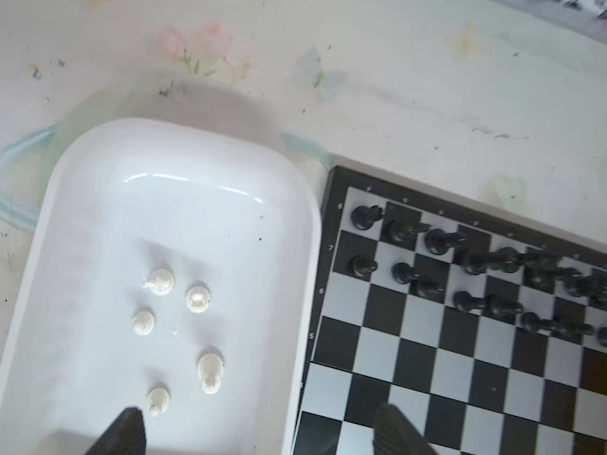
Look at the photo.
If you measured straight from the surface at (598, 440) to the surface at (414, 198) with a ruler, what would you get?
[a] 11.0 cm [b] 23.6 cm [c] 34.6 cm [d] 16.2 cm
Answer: [b]
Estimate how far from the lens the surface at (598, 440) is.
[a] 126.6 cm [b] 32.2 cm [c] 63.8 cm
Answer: [b]
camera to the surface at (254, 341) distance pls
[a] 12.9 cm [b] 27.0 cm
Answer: [b]
